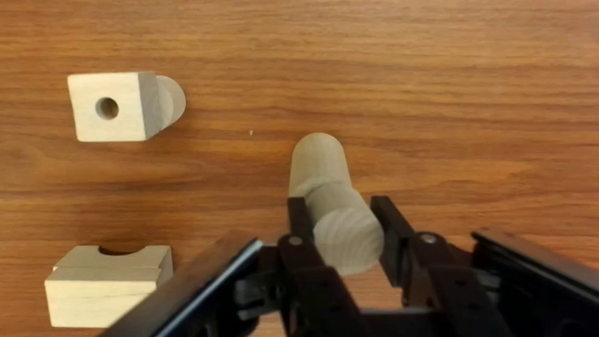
breadth of the square block at [114, 96]: 0.040 meters
